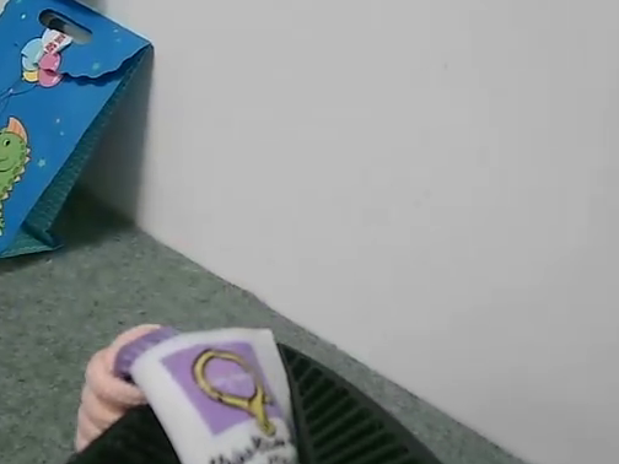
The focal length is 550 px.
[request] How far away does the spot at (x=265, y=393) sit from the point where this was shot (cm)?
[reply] About 10.2 cm.
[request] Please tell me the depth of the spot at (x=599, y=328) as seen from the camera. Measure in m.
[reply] About 0.422 m.
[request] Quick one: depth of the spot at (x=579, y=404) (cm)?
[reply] About 45.0 cm.
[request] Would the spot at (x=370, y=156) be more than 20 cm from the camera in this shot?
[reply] Yes.
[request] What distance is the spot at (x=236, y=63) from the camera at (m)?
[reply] About 0.521 m.
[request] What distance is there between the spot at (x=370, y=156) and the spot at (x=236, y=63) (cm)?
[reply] About 15.9 cm.
